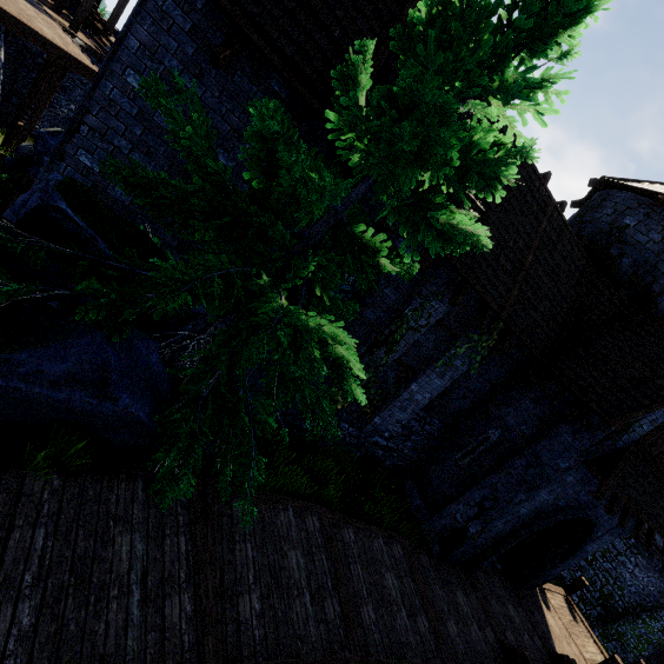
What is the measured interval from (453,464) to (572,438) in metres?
3.57

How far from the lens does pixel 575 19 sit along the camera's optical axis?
4.28 meters

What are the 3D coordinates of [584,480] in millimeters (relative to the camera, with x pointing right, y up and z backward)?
(6857, -4044, -9750)

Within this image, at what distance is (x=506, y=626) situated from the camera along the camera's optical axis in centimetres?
1022

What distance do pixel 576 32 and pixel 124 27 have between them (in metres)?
6.45

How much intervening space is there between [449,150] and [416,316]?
19.6 feet

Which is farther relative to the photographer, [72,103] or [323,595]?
[72,103]

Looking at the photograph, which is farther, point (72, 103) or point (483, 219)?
point (72, 103)

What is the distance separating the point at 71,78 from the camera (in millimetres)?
21284

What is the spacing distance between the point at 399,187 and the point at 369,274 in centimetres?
143

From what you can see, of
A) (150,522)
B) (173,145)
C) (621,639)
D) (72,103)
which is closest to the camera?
(173,145)

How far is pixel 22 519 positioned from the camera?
452 cm

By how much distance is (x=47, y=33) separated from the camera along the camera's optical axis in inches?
625

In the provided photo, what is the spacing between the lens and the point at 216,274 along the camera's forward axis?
377 centimetres

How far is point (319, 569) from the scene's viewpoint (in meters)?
7.07

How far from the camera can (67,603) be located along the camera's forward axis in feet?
13.8

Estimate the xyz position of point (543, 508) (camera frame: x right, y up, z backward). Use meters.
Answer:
(5.93, -4.94, -10.09)

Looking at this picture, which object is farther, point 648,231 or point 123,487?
point 648,231

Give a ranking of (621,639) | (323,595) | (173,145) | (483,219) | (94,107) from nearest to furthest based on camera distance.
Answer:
(173,145), (94,107), (323,595), (483,219), (621,639)

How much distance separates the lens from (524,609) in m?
11.7

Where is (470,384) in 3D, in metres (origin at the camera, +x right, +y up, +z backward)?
(4.23, -1.61, -11.23)

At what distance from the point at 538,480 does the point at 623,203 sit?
31.5 ft

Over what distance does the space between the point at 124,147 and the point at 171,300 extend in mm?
4908
